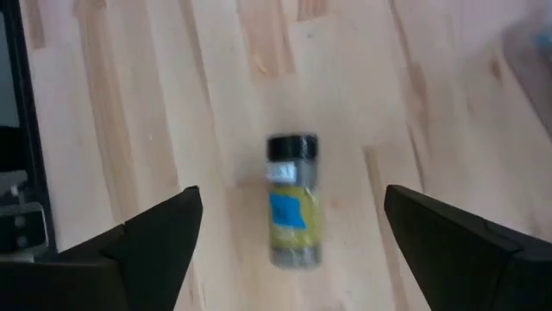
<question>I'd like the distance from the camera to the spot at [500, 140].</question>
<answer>approximately 241 millimetres</answer>
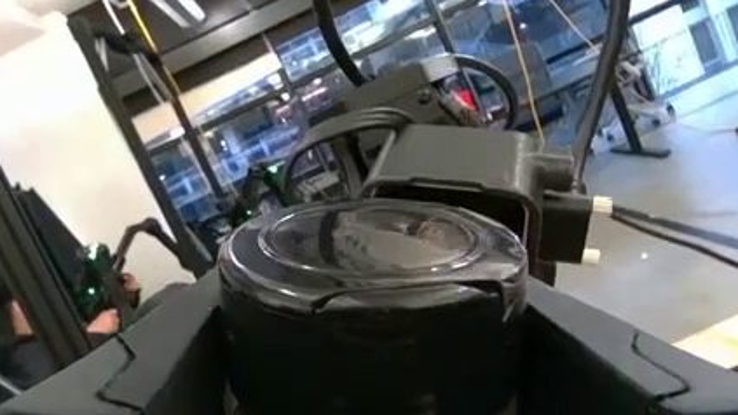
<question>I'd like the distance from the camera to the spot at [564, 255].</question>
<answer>approximately 158 millimetres</answer>
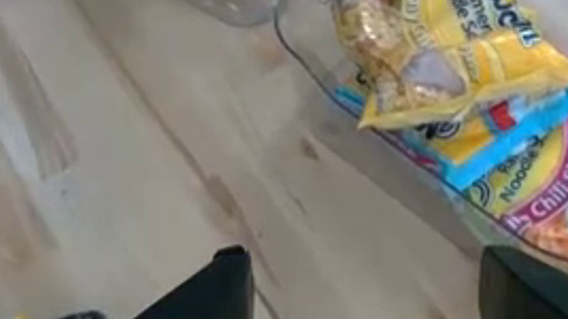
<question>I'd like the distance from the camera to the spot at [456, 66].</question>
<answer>approximately 369 millimetres</answer>
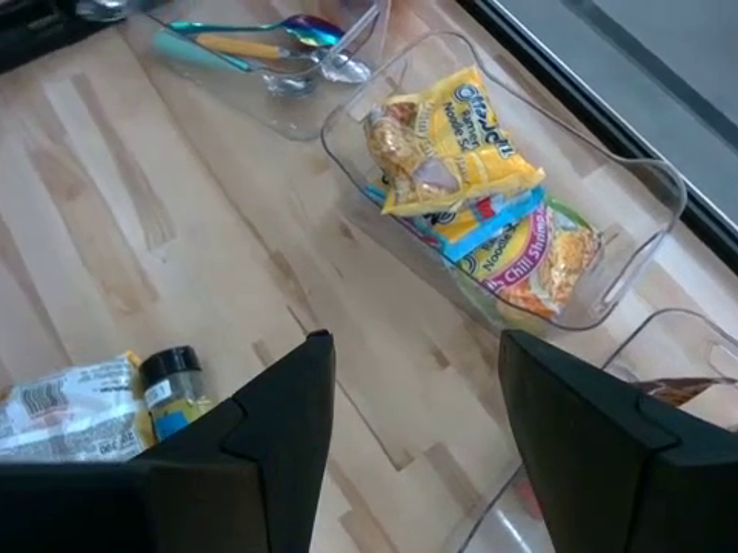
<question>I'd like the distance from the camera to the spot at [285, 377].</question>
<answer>approximately 83 millimetres</answer>
